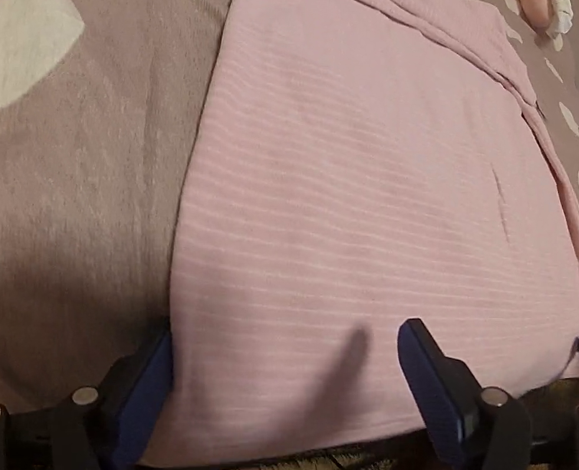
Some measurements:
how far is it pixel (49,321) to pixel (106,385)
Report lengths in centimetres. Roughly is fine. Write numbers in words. three centimetres
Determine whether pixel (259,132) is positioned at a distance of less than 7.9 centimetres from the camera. no
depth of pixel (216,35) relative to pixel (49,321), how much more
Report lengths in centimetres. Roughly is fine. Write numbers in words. six centimetres
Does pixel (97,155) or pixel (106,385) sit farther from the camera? pixel (97,155)
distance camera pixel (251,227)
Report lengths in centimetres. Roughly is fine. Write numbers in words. thirteen centimetres
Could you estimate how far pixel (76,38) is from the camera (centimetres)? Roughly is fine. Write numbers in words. eleven centimetres
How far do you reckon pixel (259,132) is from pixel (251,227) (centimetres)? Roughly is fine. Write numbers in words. four centimetres
